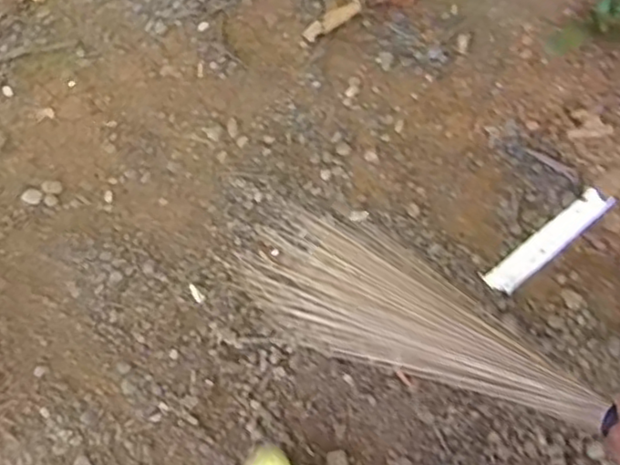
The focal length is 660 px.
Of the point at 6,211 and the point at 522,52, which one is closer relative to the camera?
the point at 6,211

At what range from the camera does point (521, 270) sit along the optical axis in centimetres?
159.5

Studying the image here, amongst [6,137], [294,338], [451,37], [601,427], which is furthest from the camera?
[451,37]

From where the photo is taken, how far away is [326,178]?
1.664m

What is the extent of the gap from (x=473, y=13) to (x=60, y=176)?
46.68 inches

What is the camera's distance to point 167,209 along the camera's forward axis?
5.323ft

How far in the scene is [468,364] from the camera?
90.8 cm

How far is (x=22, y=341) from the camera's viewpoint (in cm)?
147.4

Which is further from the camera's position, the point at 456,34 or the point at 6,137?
the point at 456,34

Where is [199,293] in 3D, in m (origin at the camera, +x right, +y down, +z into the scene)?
(-0.255, 0.140, 1.528)

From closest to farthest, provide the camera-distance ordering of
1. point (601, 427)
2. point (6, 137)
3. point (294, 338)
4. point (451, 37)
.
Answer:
point (601, 427), point (294, 338), point (6, 137), point (451, 37)

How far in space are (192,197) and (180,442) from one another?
582 mm

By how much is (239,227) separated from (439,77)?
0.689 metres

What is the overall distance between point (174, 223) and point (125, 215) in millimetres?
120

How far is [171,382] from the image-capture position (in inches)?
57.07

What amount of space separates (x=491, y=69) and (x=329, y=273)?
0.735m

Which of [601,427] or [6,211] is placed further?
[6,211]

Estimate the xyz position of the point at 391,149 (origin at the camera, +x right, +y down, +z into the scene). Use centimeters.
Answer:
(21.1, -21.6, 170.5)

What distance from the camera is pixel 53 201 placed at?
160.6 centimetres

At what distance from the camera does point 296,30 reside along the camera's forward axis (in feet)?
6.073

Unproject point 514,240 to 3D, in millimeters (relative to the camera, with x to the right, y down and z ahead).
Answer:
(507, 19, 1627)

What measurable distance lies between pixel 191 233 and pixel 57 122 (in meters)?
0.469

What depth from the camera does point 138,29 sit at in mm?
1833
